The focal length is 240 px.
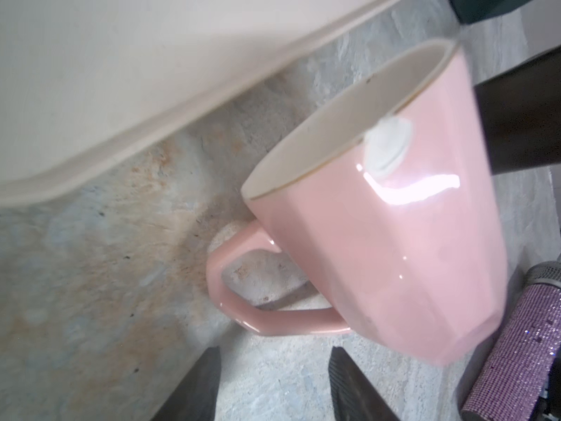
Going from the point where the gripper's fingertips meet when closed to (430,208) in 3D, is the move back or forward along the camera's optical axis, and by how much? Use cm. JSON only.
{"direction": "back", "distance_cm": 3.4}

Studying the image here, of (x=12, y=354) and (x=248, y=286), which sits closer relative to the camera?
(x=12, y=354)

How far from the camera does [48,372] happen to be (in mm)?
76

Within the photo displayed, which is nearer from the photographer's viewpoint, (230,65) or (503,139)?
(230,65)

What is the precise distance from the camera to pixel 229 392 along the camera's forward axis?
0.345 ft

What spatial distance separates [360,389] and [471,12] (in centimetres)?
33.2

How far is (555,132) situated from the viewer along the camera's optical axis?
0.565 feet

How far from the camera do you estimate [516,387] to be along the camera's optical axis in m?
0.204

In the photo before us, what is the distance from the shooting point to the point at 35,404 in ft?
0.240

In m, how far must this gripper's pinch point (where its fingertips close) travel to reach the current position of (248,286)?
0.032

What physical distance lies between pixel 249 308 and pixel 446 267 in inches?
3.11

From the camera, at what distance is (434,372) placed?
0.629ft

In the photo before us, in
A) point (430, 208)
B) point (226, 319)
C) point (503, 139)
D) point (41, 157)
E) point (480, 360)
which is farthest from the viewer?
point (480, 360)

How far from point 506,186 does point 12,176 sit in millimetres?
426

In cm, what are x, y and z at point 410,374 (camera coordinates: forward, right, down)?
(17.6, 10.0, 11.7)

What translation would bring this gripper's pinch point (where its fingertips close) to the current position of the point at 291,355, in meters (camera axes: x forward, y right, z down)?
(0.030, 0.007, 0.018)

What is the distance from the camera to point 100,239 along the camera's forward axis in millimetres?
86

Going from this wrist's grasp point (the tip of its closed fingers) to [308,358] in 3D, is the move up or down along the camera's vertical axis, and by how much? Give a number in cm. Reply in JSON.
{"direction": "down", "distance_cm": 2.3}

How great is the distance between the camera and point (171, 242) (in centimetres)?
9.8

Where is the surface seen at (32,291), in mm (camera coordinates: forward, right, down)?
(76, -83, 25)

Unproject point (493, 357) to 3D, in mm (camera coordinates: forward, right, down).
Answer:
(229, 210, 136)

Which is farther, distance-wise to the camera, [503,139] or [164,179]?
[503,139]

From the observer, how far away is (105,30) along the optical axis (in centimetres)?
9.0

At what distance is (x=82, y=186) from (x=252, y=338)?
0.093 m

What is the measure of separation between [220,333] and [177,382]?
24 mm

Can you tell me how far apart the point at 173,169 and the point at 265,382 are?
105 millimetres

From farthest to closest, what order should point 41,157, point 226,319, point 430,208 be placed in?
point 226,319 > point 41,157 > point 430,208
